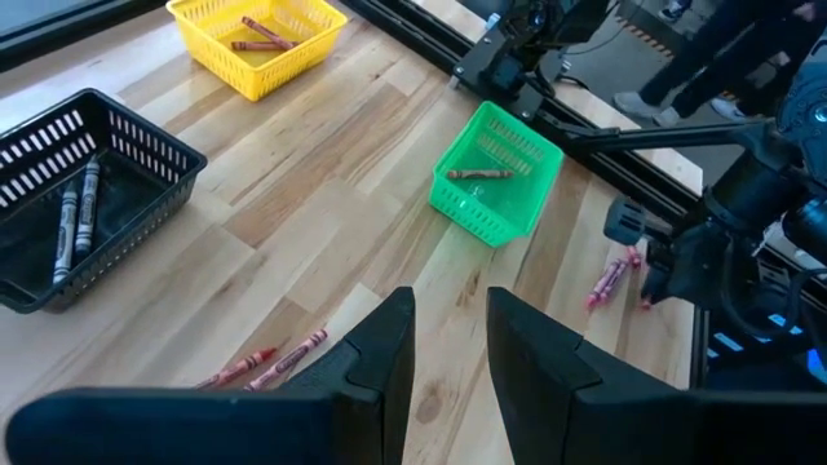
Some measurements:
Query: How much up-down offset separates the black slotted plastic bin seen at x=87, y=128 from the TCP's approach line in the tool frame, in centimetres?
Result: 2.3 up
Query: Sideways adjustment for the black slotted plastic bin seen at x=87, y=128, in centimetres?
Result: 27.8 to the left
Query: For alignment with the grey paper-wrapped crayon seen at x=93, y=168, is a left correction of the hand required?
Result: yes
Query: Forward gap along the tool axis between gripper tips and the black slotted plastic bin seen at x=87, y=128, in centimetres?
Result: 24.8
